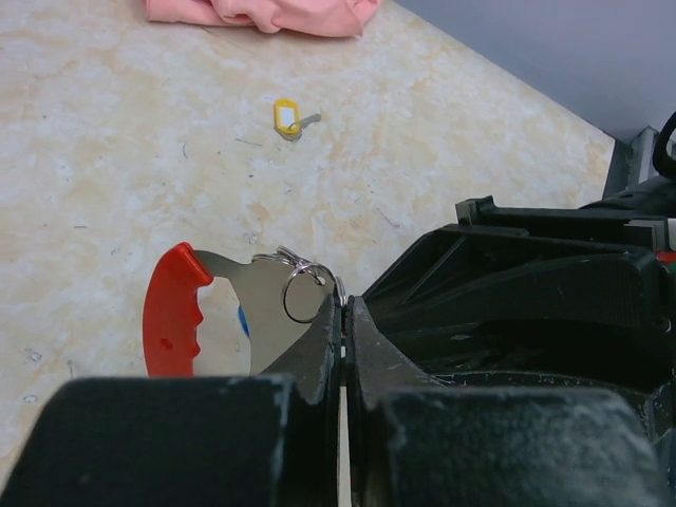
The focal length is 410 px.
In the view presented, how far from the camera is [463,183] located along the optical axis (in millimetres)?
422

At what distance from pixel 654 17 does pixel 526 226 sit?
20.86 inches

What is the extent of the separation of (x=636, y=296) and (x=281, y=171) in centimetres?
29.3

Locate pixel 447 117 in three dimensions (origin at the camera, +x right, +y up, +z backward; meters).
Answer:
(0.119, 0.157, -0.473)

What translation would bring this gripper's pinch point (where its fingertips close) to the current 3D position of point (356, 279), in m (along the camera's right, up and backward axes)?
(0.009, -0.001, -0.178)

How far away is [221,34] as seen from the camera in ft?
1.424

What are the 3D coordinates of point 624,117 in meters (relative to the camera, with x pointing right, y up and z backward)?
(0.409, 0.198, -0.593)

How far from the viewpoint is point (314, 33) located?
0.459 meters

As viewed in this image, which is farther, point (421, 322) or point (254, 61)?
point (254, 61)

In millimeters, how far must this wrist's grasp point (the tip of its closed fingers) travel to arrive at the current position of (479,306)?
49

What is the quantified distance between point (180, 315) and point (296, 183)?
188 millimetres

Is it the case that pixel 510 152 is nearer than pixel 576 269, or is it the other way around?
pixel 576 269

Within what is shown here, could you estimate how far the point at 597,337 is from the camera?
14.2cm

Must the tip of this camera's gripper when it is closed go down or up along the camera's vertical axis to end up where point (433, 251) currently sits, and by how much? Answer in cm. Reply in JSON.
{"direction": "up", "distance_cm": 2.0}

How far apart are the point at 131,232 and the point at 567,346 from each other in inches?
10.98

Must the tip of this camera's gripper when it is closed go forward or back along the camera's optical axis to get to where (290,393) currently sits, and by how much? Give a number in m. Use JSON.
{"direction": "back", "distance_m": 0.112}

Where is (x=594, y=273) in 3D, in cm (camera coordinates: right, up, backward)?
(7.7, -0.6, -12.5)

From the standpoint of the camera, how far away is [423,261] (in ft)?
0.652

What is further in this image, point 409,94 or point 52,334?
point 409,94

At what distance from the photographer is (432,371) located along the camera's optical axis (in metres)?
0.160

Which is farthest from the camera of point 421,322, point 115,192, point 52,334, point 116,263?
point 115,192

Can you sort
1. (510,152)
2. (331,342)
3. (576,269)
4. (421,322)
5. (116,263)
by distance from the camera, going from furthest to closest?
(510,152), (116,263), (421,322), (576,269), (331,342)

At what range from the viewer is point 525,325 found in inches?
6.14

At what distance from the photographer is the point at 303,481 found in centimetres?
4.9

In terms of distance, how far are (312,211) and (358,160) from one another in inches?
3.28

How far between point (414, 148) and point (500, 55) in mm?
281

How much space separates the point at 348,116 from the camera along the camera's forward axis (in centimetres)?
42.4
